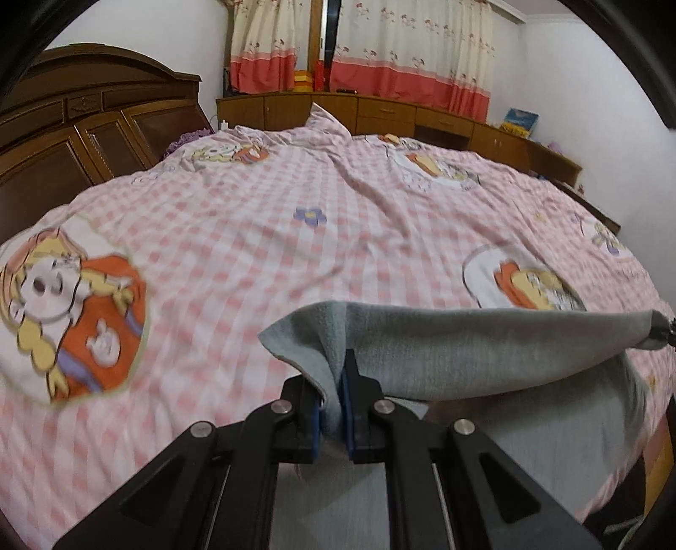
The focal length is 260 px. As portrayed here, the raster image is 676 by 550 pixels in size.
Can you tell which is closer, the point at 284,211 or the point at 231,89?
the point at 284,211

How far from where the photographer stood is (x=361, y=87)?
1.84 metres

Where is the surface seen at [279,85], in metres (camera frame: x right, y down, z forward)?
(-0.392, -1.669, 1.623)

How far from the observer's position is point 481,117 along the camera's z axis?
1960 mm

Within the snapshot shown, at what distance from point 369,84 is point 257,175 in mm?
2154

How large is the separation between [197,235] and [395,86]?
2.49 m

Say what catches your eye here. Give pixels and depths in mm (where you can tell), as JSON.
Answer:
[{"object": "book", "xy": [520, 122], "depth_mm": 1781}, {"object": "bed", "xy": [262, 237], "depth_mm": 360}, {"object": "dark wooden headboard", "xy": [84, 122]}, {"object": "gray pants", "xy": [477, 351]}]

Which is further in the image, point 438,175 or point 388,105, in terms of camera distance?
point 388,105

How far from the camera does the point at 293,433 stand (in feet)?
0.23

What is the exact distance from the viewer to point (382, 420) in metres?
0.07

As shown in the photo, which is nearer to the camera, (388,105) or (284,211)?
(284,211)

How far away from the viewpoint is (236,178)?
483mm

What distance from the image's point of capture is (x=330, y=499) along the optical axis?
11.4cm

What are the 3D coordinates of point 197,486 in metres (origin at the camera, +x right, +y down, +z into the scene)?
(-0.031, 0.047, 0.042)

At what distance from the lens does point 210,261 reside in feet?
1.02

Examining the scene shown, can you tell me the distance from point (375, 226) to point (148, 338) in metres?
0.36

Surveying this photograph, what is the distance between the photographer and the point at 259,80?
5.159ft

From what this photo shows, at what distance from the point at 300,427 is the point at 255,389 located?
0.474 ft
